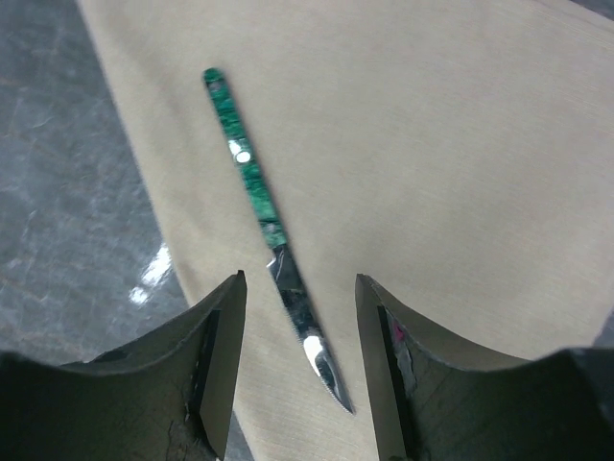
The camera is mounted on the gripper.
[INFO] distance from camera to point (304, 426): 24.8 cm
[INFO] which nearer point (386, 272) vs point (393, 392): point (393, 392)
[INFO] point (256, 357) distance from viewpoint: 24.2 cm
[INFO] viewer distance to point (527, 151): 22.6 cm
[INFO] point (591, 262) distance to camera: 22.8 cm
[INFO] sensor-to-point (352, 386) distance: 24.4 cm
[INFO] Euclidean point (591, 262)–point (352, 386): 16.8 cm
